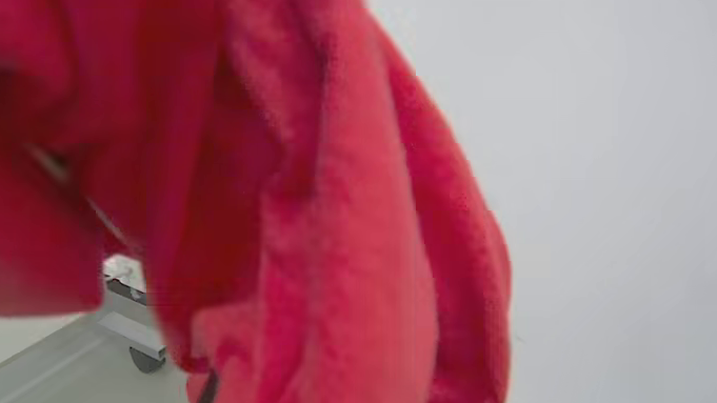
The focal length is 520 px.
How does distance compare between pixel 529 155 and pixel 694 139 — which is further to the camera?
pixel 529 155

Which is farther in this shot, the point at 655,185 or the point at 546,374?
the point at 546,374

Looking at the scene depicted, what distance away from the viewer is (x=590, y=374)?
61.3 cm

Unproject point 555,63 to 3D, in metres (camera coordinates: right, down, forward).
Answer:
(0.182, -0.126, 0.540)

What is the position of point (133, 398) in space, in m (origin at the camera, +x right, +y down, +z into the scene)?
(-0.331, 0.287, 0.687)

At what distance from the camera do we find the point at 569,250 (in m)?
0.58

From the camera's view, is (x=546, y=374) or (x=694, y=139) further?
(x=546, y=374)

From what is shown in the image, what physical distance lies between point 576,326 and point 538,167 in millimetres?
188

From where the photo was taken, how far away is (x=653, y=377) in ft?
1.89

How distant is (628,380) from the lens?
592 millimetres

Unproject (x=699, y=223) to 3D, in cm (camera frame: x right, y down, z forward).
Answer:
(31.1, 2.3, 51.6)

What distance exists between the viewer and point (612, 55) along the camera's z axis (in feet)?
1.69

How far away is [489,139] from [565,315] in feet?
0.71

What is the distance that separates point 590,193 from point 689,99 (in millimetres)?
112

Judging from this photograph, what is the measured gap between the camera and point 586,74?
20.82 inches

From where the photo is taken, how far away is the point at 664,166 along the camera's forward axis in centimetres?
51.8

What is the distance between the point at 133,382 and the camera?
71.4 cm

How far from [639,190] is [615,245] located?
0.06m

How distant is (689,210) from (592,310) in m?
0.14

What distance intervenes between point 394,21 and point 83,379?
2.234 feet

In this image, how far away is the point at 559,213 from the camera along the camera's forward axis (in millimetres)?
578
